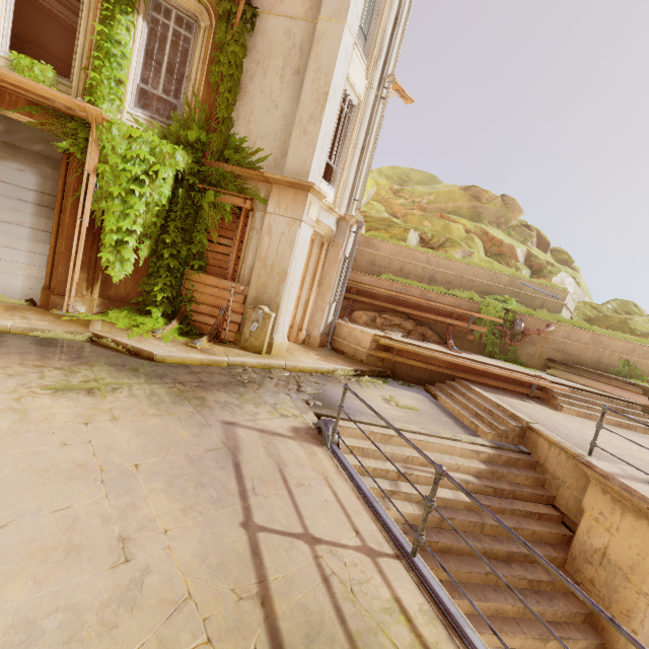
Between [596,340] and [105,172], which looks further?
[596,340]

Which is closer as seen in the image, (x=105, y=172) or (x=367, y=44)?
(x=105, y=172)

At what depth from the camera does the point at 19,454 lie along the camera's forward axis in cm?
325

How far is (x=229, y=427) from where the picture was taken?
15.8ft

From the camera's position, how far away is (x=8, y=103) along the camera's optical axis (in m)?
6.55

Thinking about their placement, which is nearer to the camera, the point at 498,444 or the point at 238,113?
the point at 498,444

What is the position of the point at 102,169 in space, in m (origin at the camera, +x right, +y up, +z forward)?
(-5.04, 3.52, 7.39)

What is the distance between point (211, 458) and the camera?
397 cm

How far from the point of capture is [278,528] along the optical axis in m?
3.17

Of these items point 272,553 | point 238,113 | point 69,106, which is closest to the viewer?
point 272,553

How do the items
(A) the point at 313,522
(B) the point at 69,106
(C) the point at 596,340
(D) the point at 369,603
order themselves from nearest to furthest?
(D) the point at 369,603 < (A) the point at 313,522 < (B) the point at 69,106 < (C) the point at 596,340

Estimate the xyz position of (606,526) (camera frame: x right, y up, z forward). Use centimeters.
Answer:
(434, -311, 498)

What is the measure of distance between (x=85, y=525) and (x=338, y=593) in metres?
2.15

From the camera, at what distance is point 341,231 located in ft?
35.1

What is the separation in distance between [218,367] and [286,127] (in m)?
6.32

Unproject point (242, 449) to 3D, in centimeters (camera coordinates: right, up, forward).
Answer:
(-109, -167, 434)

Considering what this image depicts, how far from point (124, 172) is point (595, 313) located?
22.3 metres

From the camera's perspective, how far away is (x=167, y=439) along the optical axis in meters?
4.13

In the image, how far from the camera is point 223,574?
2.57 meters

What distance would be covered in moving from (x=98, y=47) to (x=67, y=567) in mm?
9543

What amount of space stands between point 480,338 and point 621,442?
18.4 feet

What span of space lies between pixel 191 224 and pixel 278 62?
468 centimetres

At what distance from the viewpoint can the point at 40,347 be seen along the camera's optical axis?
5.89 m
